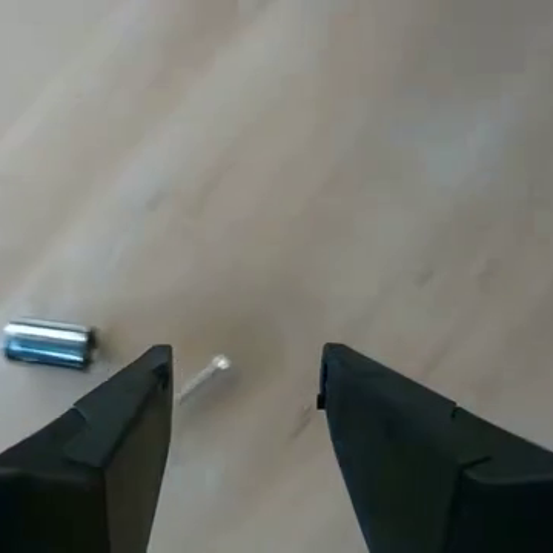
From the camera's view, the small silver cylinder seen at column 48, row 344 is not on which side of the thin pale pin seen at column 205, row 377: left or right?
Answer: right
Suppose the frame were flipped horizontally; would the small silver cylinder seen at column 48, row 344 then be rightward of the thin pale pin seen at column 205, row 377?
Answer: yes
